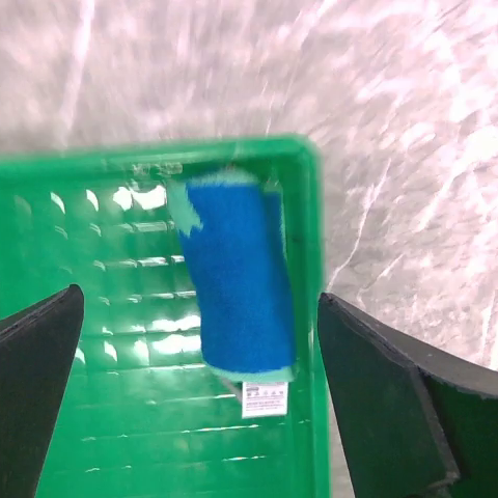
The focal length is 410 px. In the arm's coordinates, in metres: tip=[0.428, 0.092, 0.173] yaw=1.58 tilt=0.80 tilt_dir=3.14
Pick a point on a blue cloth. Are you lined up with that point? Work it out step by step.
Blue cloth: at (233, 254)
Going straight down, the gripper lands at: (205, 265)
Offset right in the image ~ 0.017 m
Offset up in the image ~ 0.007 m
Image right, in the arm's axes = (cos(yaw), sin(yaw)) = (cos(1.58), sin(1.58)) = (-0.009, 1.000)
Image up, in the arm's axes = (-sin(yaw), cos(yaw)) = (-1.000, -0.009)
Move = offset right * image right + offset up * image up = 0.017 * (-0.009, 1.000) + 0.007 * (-1.000, -0.009) = (-0.007, 0.017) m
Goal = tip + move = (0.428, 0.092) + (-0.007, 0.017) = (0.421, 0.109) m
Distance to move = sqrt((-0.007)**2 + 0.017**2) = 0.018 m
Lined up (within 0.02 m)? 0.018 < 0.02, so yes
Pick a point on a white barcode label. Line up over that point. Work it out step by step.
White barcode label: at (264, 399)
Going straight down, the gripper lands at: (205, 265)
Offset right in the image ~ 0.038 m
Offset up in the image ~ -0.089 m
Image right, in the arm's axes = (cos(yaw), sin(yaw)) = (cos(1.58), sin(1.58)) = (-0.009, 1.000)
Image up, in the arm's axes = (-sin(yaw), cos(yaw)) = (-1.000, -0.009)
Move = offset right * image right + offset up * image up = 0.038 * (-0.009, 1.000) + (-0.089) * (-1.000, -0.009) = (0.089, 0.039) m
Goal = tip + move = (0.428, 0.092) + (0.089, 0.039) = (0.517, 0.131) m
Distance to move = sqrt(0.089**2 + 0.039**2) = 0.097 m
Lined up to begin with (within 0.02 m)? 0.097 >= 0.02, so no
